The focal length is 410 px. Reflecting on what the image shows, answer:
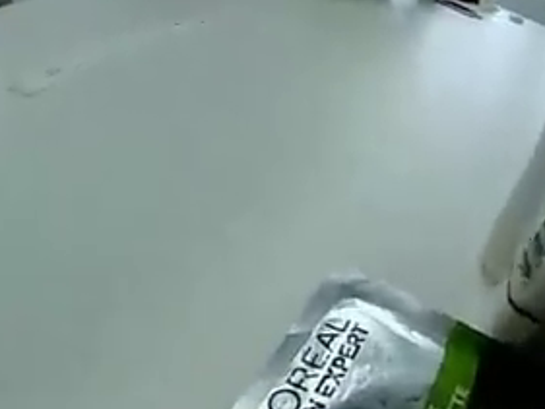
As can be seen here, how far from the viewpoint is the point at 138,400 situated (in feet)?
0.442

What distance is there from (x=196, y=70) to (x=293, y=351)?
0.299 m

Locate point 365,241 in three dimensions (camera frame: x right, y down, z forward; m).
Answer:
(0.049, 0.019, 0.213)

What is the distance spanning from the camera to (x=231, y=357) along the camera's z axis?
15.4 centimetres

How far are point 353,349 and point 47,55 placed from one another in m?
0.462

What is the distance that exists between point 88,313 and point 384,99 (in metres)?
0.311

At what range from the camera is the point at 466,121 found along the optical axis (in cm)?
35.9

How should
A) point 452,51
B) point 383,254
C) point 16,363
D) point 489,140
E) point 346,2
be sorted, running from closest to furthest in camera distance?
point 16,363, point 383,254, point 489,140, point 452,51, point 346,2

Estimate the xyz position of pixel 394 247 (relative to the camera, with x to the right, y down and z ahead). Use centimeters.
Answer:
(6.5, 2.2, 21.2)

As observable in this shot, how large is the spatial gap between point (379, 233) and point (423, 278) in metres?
0.036

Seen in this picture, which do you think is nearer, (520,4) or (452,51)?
(452,51)

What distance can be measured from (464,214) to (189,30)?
16.25 inches

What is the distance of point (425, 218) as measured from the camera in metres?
0.234

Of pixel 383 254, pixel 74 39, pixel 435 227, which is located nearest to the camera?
pixel 383 254

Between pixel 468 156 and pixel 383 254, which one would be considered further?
pixel 468 156

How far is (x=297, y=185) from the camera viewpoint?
24.6 cm

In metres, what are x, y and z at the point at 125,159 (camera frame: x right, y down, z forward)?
(-0.095, -0.030, 0.253)

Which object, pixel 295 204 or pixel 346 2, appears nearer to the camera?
pixel 295 204

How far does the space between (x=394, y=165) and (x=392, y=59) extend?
10.29 inches

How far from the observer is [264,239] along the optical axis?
0.208 m

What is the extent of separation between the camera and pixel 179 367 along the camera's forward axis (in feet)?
0.485

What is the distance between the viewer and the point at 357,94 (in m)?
0.368

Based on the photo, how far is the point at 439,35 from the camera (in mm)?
648
